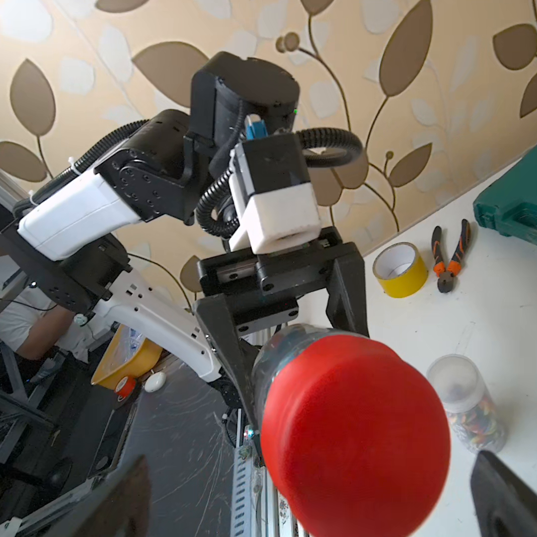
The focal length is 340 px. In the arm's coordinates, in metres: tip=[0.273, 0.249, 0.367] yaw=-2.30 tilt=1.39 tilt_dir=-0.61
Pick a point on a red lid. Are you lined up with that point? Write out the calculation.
Red lid: pixel (354, 452)
Going straight down, the gripper lands at: (325, 491)
Gap right in the picture: about 0.011 m
Gap up in the picture: about 0.009 m
Picture right, in the arm's axes = (cos(yaw), sin(yaw)) = (cos(-2.30), sin(-2.30)) = (-0.666, -0.746)
Picture up, in the arm's axes = (-sin(yaw), cos(yaw)) = (0.746, -0.666)
Move = gap right * picture right + gap up * picture up = 0.011 * (-0.666, -0.746) + 0.009 * (0.746, -0.666) = (-0.001, -0.014) m
Goal = tip + move = (0.273, 0.249) + (-0.001, -0.014) = (0.272, 0.235) m
Distance to move = sqrt((-0.001)^2 + (-0.014)^2) = 0.014 m
Lined up (within 0.02 m)? 0.014 < 0.02, so yes
